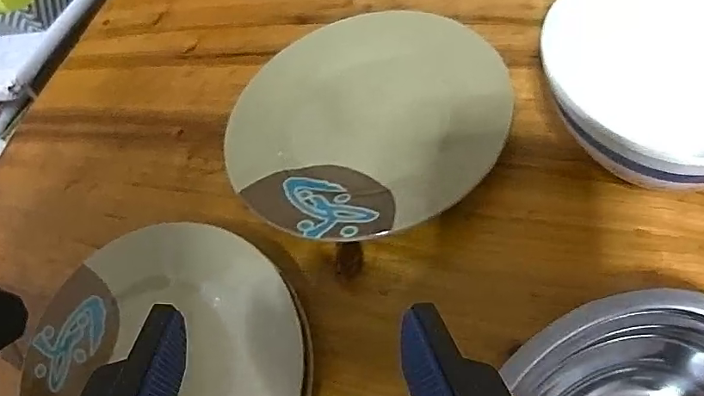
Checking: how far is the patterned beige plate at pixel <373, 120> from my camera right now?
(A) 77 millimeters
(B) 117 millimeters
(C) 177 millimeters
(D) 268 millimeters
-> (D) 268 millimeters
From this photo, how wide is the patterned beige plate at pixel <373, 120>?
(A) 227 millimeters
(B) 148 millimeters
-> (B) 148 millimeters
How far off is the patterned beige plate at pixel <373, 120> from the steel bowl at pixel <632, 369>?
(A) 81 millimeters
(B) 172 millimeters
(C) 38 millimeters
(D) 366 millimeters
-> (B) 172 millimeters
